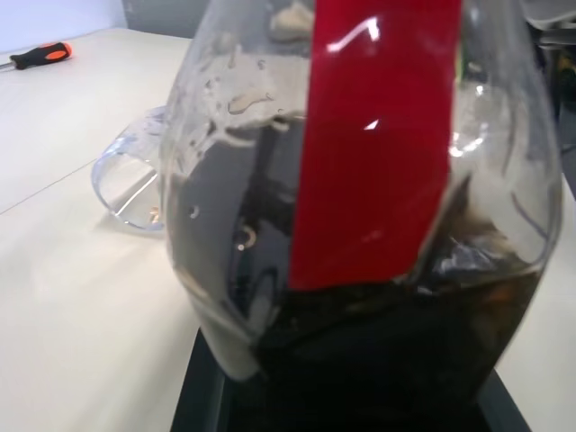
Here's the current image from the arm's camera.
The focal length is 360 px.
> Does point (217,217) fall at a range of less than 70 mm from the camera? Return JSON.
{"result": false}
> What's the range from the camera to point (163,260)? Use millimeters. Roughly is fine. Return JSON.
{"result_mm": 230}
> Depth estimate for point (60,202), please. Use millimeters. Roughly is fine. Return JSON.
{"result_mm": 273}
> Seen from the camera, which is farther off, point (187,237) or point (521,372)? Return JSON.
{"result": "point (521,372)"}
